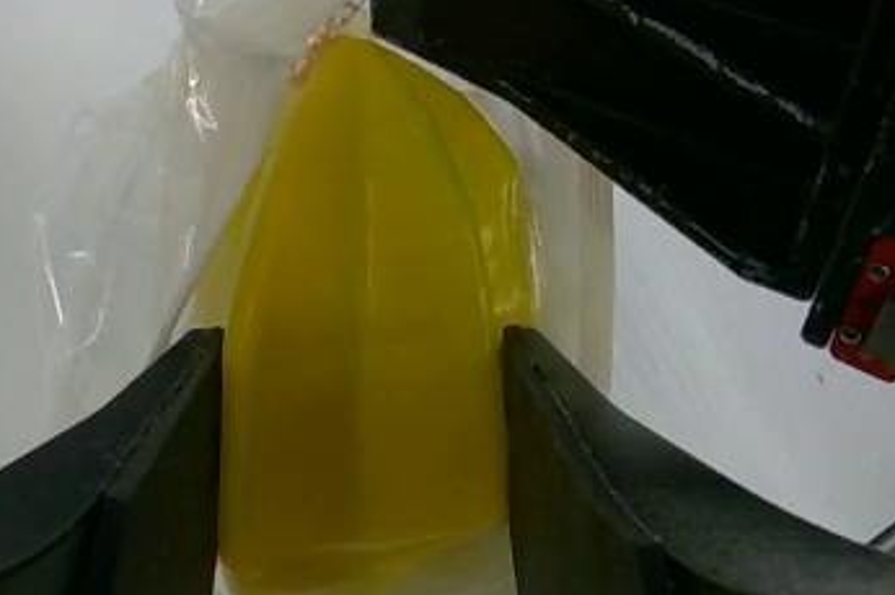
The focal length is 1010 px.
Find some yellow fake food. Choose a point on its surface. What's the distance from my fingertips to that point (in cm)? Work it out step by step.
Where the fingertips would meet: pixel (363, 357), depth: about 14.9 cm
Yellow fake food: pixel (371, 275), depth: about 13.2 cm
Ahead = object depth - fingertip depth = 13.2 - 14.9 = -1.7 cm
Right of the fingertips: about 0.1 cm
Down from the fingertips: about -1.3 cm
Total distance = sqrt(ahead^2 + right^2 + down^2) = sqrt((-1.7)^2 + 0.1^2 + (-1.3)^2) = 2.1 cm
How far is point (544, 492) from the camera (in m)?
0.111
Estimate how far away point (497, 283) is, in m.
0.137
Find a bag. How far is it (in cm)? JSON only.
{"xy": [164, 159], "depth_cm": 30.1}
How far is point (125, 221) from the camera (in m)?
0.298
